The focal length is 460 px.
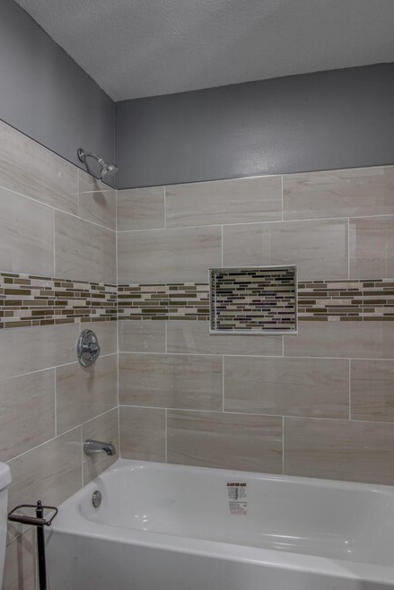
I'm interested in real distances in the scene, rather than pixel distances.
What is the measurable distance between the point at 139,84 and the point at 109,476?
2.08 meters

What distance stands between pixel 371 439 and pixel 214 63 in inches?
78.5

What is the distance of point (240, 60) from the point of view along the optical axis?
2.24 m

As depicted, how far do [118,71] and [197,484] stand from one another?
2167 mm

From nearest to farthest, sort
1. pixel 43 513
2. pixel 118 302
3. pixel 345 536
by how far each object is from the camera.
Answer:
pixel 43 513 → pixel 345 536 → pixel 118 302

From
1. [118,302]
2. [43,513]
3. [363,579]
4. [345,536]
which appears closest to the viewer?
[363,579]

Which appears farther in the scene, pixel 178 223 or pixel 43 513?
pixel 178 223

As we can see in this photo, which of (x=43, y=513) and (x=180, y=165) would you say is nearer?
(x=43, y=513)

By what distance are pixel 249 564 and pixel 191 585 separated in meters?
0.24

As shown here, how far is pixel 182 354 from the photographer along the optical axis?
2509 mm

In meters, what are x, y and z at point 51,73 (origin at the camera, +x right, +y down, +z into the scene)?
(-0.63, -0.96, 1.97)

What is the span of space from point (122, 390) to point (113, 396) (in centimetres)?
7

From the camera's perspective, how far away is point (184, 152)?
8.31ft

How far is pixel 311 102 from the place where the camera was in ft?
7.84

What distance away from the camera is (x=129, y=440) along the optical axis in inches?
101

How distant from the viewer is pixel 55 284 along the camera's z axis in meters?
1.96

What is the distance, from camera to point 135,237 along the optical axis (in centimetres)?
259

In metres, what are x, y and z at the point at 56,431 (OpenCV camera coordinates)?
(-0.61, 0.60, 1.94)

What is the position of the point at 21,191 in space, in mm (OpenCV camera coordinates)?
(-679, -401, 1739)

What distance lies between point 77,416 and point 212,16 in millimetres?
1835

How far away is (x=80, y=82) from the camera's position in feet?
7.30

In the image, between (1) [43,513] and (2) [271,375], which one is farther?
(2) [271,375]

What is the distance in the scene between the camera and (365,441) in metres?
2.30
